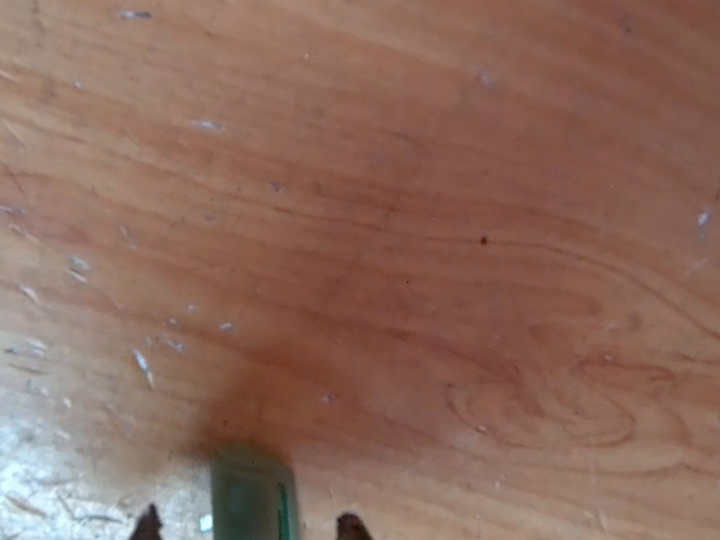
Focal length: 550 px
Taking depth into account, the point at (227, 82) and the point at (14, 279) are 53 mm apart.
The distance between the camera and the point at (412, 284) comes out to 116 mm.
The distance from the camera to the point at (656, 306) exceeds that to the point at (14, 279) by 44 mm.
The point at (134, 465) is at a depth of 105 mm.
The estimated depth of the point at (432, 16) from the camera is 106 mm.
